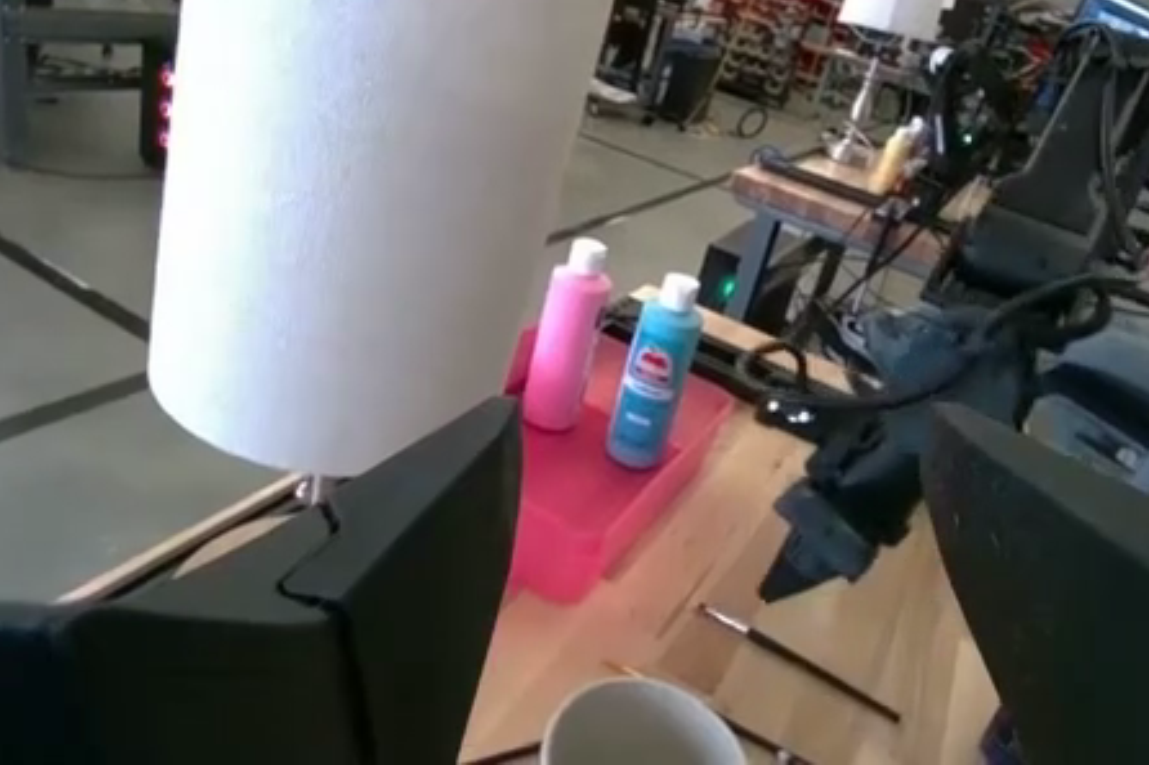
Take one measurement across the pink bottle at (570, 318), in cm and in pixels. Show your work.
Real size ≈ 16.8 cm
Edge pixels: (544, 429), (590, 241)
Size in pixels = √((590 − 544)² + (429 − 241)²) = 194 px
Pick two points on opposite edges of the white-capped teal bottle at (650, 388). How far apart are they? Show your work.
Real size ≈ 16.7 cm
Edge pixels: (627, 467), (684, 277)
Size in pixels = √((684 − 627)² + (467 − 277)²) = 198 px
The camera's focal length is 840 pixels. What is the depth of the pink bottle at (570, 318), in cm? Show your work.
Distance = focal length × real size ÷ size in pixels = 840 × 16.8 ÷ 194 = 72.7 cm
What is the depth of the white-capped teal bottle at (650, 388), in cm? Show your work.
Distance = focal length × real size ÷ size in pixels = 840 × 16.7 ÷ 198 = 70.8 cm
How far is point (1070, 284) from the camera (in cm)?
42.0
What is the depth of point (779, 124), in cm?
583.2
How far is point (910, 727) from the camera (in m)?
0.517
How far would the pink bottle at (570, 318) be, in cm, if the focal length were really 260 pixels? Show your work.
Distance = focal length × real size ÷ size in pixels = 260 × 16.8 ÷ 194 = 22.5 cm
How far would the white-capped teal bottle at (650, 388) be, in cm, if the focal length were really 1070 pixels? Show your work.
Distance = focal length × real size ÷ size in pixels = 1070 × 16.7 ÷ 198 = 90.2 cm
